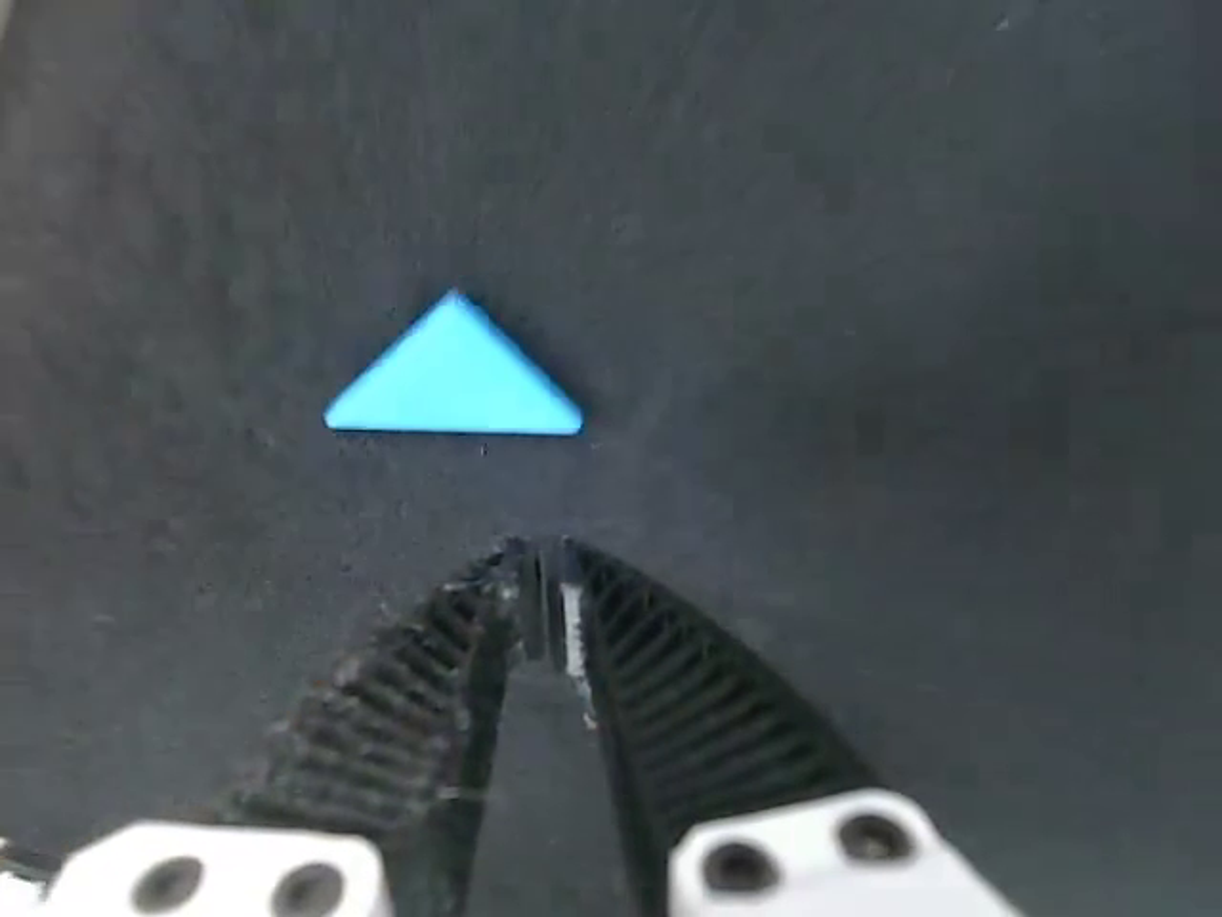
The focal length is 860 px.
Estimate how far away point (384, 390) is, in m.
0.164
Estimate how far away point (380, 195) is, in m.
0.159
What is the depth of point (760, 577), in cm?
19.2
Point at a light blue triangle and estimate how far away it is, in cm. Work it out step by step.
Pixel: (457, 373)
Edges: (453, 432), (457, 291)
Size in pixels = sqrt((457 - 453)**2 + (432 - 291)**2) = 141 px
True size ~ 2.7 cm
Depth = focal length * true size / size in pixels = 860 * 2.7 / 141 = 16.5 cm
